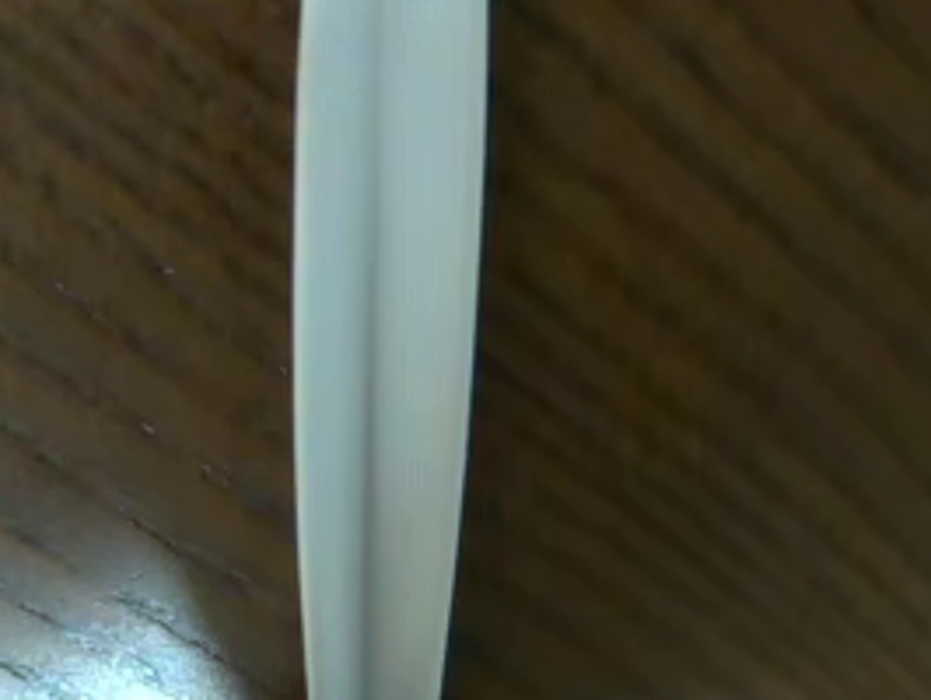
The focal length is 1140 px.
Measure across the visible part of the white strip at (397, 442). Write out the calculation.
Physical size: about 1.1 cm
Edges: (299, 440), (464, 445)
Size in pixels = sqrt((464 - 299)^2 + (445 - 440)^2) = 165 px
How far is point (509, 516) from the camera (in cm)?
8.3
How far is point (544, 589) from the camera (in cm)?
8.6
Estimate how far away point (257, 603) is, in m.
0.086
